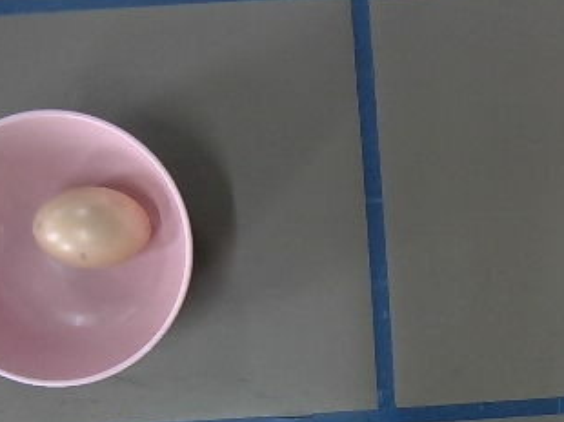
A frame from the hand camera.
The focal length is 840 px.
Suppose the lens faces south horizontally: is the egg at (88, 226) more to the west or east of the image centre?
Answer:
east
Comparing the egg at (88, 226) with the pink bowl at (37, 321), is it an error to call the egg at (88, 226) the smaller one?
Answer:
no
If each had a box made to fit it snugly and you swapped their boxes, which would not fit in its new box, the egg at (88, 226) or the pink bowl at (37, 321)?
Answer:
the pink bowl
